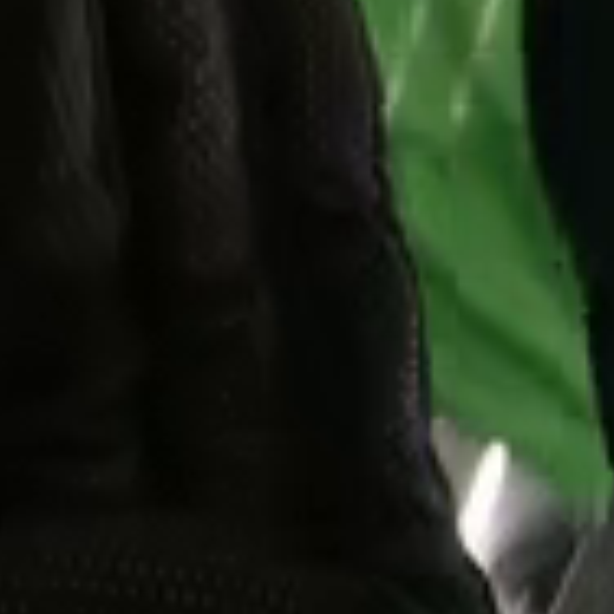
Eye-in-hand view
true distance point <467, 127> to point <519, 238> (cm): 16
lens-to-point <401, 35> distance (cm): 141
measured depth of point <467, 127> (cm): 145
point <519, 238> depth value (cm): 150
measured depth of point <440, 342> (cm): 156
